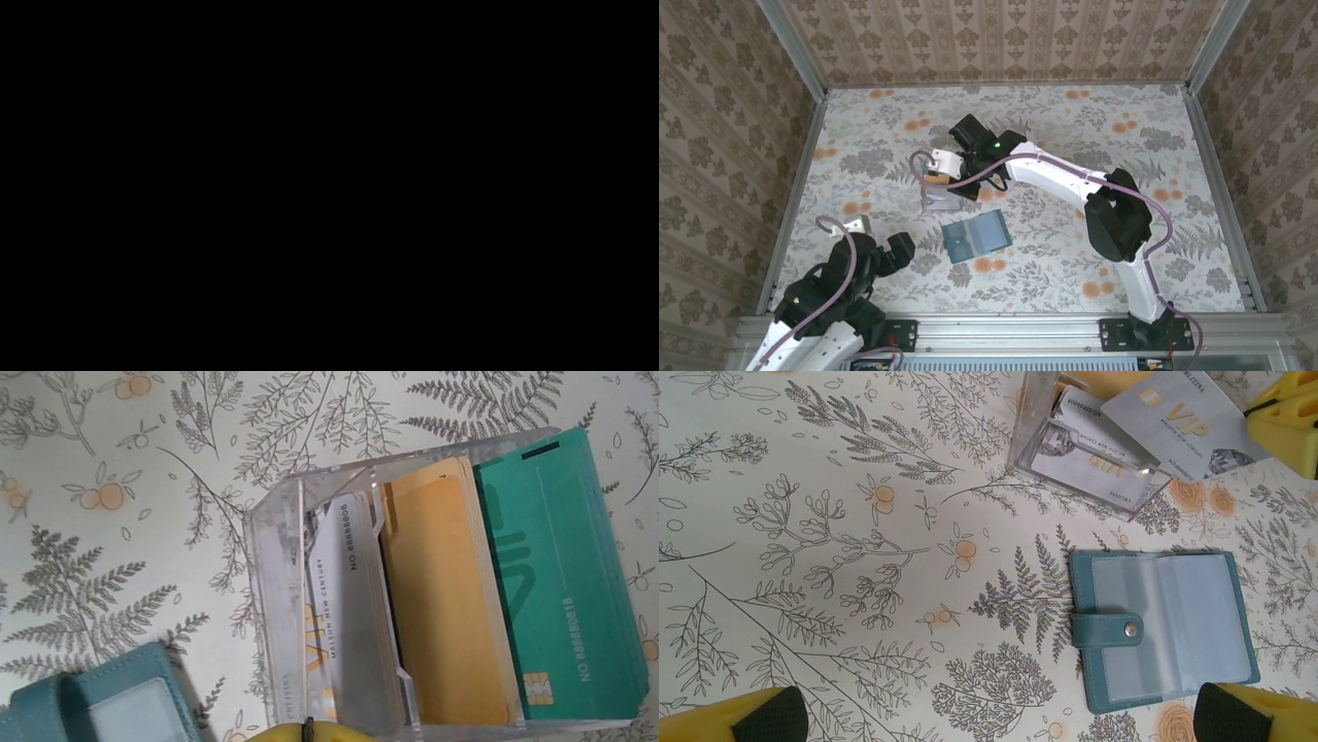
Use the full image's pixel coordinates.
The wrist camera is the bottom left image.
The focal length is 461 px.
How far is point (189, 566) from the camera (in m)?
0.210
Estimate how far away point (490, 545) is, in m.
0.168
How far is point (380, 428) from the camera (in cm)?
22.5
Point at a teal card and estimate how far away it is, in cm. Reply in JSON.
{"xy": [553, 583], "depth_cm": 15.4}
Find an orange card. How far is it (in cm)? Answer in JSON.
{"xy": [449, 607], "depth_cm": 16.0}
